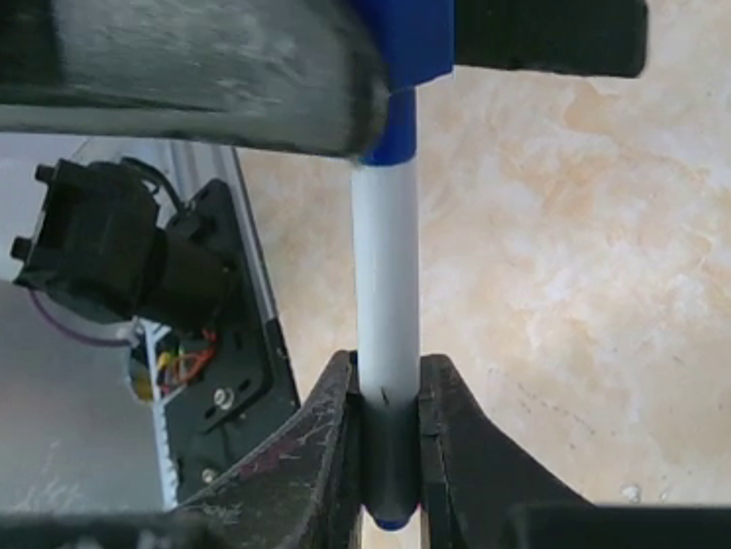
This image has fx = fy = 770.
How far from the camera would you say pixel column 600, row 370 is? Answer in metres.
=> 0.358 metres
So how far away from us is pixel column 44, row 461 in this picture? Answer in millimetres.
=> 656 millimetres
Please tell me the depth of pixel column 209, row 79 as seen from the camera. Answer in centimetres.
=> 8.7 centimetres
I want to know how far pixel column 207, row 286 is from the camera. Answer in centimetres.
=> 54.1 centimetres
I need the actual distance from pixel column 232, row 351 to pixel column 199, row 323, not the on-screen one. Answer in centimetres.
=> 3.4 centimetres
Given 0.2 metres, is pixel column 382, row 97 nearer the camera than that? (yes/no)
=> yes
